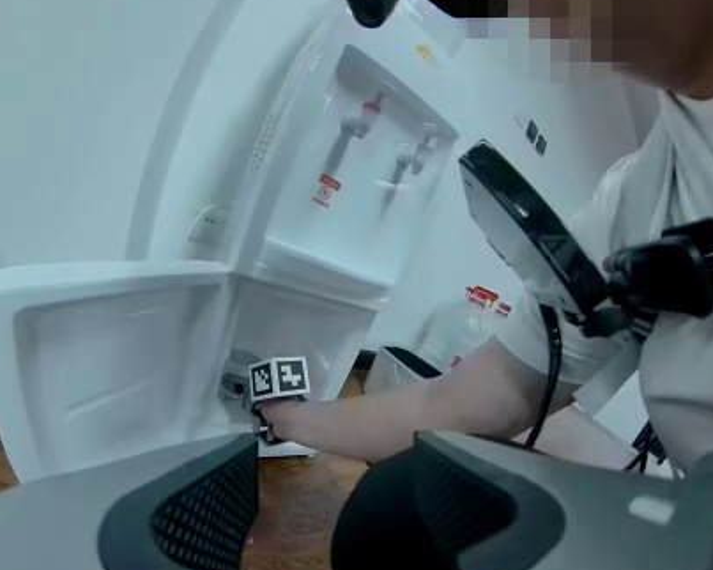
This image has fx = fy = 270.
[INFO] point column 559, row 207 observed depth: 143.7cm
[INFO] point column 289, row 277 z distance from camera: 36.4cm
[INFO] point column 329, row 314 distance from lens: 50.8cm
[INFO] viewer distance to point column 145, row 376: 29.2cm
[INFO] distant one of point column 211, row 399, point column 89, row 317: point column 211, row 399
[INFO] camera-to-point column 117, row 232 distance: 38.0cm
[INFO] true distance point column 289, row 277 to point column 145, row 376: 24.7cm
